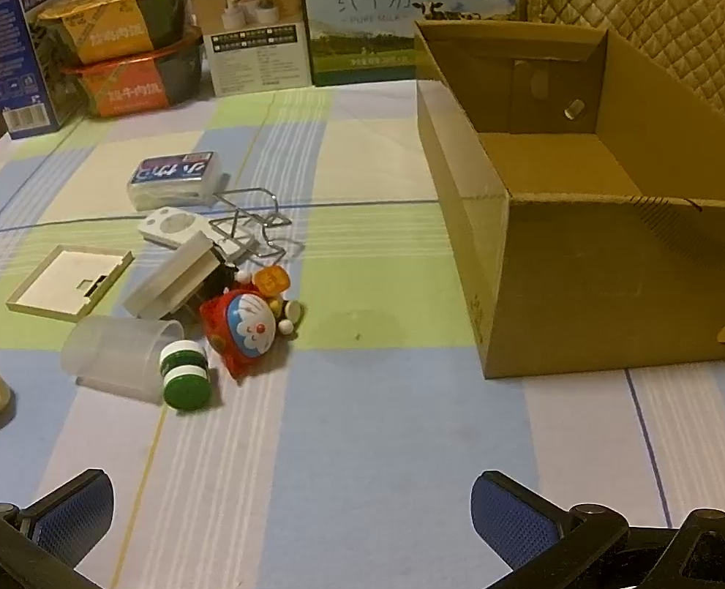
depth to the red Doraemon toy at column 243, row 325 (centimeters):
31.7
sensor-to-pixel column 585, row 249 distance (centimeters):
26.1
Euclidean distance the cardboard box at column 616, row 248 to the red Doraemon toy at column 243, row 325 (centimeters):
21.4
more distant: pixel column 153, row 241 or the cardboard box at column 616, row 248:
pixel column 153, row 241
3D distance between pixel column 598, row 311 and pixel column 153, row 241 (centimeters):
36.2
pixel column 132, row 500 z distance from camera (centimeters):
26.8
